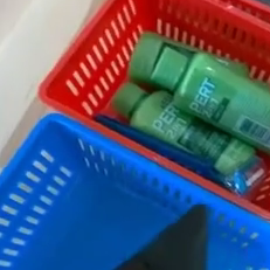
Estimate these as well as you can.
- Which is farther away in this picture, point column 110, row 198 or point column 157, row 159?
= point column 110, row 198
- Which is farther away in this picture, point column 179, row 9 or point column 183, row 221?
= point column 179, row 9
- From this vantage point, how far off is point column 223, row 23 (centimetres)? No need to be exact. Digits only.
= 25
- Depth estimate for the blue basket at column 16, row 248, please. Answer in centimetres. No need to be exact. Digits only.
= 24
